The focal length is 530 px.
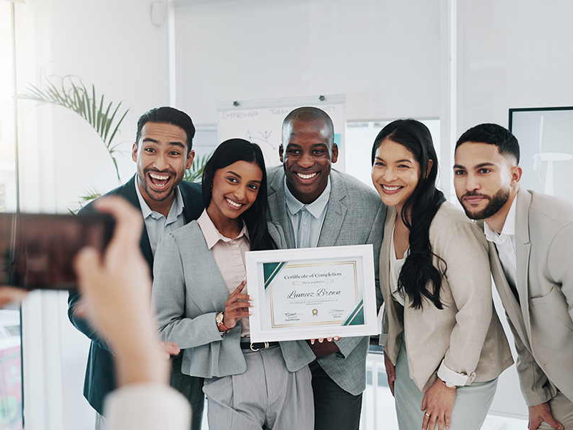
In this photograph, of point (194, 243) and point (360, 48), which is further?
point (360, 48)

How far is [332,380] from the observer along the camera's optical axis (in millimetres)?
2229

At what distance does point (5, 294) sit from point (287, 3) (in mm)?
4153

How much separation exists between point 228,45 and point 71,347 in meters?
2.67

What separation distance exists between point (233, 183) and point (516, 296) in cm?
120

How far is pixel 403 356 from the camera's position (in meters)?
2.24

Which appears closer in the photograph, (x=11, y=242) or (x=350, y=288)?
(x=11, y=242)

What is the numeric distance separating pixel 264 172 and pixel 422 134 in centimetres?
62

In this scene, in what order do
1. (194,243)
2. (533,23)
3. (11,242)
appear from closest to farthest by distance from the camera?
(11,242) → (194,243) → (533,23)

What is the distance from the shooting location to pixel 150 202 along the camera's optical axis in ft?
7.68

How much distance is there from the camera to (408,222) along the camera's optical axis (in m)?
2.10

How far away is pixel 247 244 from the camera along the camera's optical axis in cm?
211

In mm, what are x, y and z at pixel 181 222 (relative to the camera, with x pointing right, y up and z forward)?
(-465, -32, 2331)

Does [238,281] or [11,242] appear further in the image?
[238,281]

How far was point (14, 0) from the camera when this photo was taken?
2806 mm

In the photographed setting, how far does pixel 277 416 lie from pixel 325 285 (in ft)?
1.71

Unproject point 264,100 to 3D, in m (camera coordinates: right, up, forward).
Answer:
(-0.16, 0.82, 3.82)

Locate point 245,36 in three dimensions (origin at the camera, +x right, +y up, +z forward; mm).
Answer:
(-339, 1471, 4387)

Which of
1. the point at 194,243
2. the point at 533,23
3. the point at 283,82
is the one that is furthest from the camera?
the point at 283,82

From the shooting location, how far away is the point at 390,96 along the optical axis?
3972mm

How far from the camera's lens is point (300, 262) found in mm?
2038

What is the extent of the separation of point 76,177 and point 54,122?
388 millimetres

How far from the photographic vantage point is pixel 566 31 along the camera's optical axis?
3465mm
